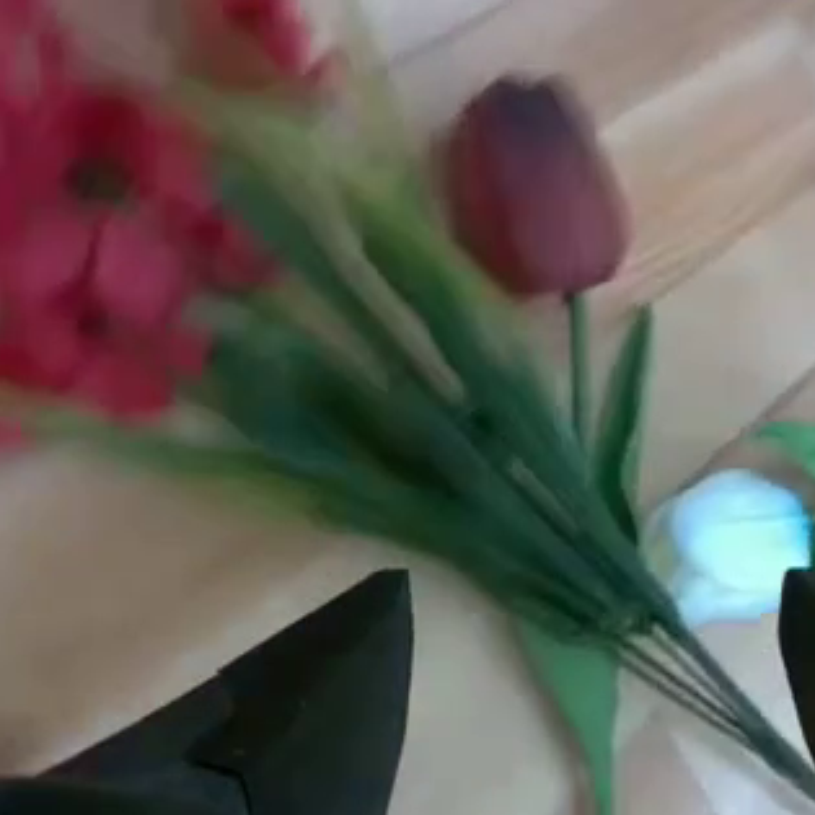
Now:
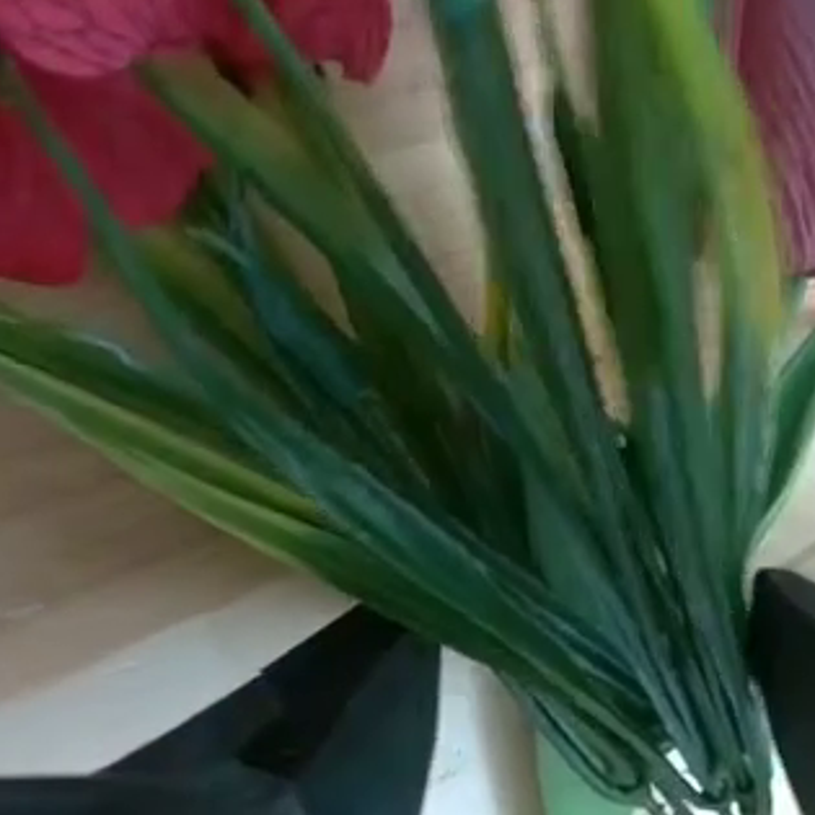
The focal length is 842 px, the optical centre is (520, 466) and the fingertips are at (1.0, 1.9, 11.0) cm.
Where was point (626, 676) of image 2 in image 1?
[543, 564]
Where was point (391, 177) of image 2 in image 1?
[299, 314]
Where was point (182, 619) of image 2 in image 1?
[274, 589]
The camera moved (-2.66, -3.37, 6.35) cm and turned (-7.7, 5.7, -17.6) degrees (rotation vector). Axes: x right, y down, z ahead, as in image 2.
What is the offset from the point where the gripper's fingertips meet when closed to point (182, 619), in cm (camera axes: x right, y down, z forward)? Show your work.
Same point in image 1: (274, 589)
Lens distortion: small
Without the rotation = (274, 589) rotated by (7.7, -5.7, 17.6) degrees = (173, 384)
Shift in y = 384 − 619 = -235 px
Pixels from centre = 384 − 466 = -82 px
Depth = (focal length × move down − pixels from centre × move ahead) ÷ shift = (842 × (-3.37) − (-82) × 6.35) ÷ (-235) = (-2837.54 − (-520.7)) ÷ (-235) = -2316.84 ÷ (-235) = 9.9 cm
Right of the camera = (x − centre x) × depth ÷ focal length = (182 − 520) × 9.9 ÷ 842 = -4.0 cm
Down from the camera = (y − centre y) × depth ÷ focal length = (619 − 466) × 9.9 ÷ 842 = 1.8 cm
From the fingertips = (right, down, depth) − fingertips = (-4.0, 1.8, 9.9) − (1.0, 1.9, 11.0) = (-5.0, -0.1, -1.1) cm
Between the fingers? maybe
